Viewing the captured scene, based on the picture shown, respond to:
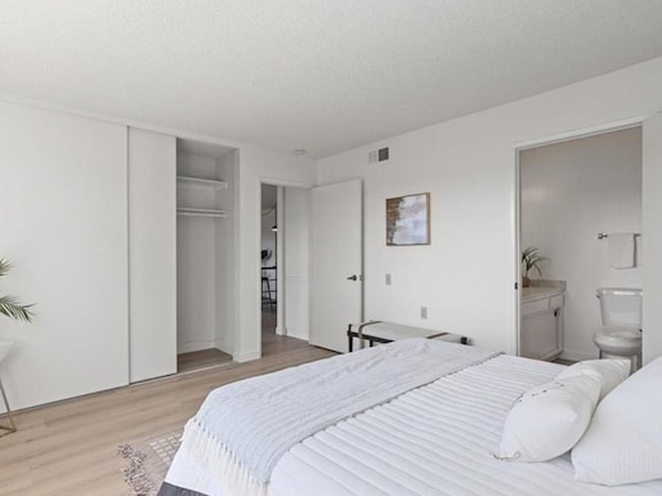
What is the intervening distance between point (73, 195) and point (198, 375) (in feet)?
6.59

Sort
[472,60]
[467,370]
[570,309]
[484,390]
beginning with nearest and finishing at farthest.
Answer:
[484,390] → [467,370] → [472,60] → [570,309]

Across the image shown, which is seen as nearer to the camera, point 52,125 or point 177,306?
point 52,125

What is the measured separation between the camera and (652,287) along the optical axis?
2395 mm

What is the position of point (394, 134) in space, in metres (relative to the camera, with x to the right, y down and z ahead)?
(0.67, -1.20, 4.02)

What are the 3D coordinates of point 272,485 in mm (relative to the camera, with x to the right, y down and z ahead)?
(-165, 662, 1019)

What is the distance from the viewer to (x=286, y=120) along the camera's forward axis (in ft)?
11.5

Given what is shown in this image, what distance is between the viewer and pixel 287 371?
172 cm

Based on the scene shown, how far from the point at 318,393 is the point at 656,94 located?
2.86 meters

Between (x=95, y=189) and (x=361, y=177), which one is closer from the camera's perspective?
(x=95, y=189)

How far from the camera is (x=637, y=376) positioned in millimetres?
1164

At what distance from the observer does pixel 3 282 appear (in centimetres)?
274

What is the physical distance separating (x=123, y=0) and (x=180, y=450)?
2084 mm

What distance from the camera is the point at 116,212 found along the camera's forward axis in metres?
3.30

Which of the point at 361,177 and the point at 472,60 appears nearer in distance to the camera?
the point at 472,60

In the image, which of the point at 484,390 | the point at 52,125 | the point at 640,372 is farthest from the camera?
the point at 52,125

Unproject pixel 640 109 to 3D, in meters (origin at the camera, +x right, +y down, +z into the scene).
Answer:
(2.05, -0.92, 2.57)

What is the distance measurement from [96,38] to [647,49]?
3288 millimetres

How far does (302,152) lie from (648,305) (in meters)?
3.56

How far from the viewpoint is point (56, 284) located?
9.79 ft

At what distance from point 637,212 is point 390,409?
3.88m

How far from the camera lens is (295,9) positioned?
1.91 m

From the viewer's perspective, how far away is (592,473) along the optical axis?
94cm
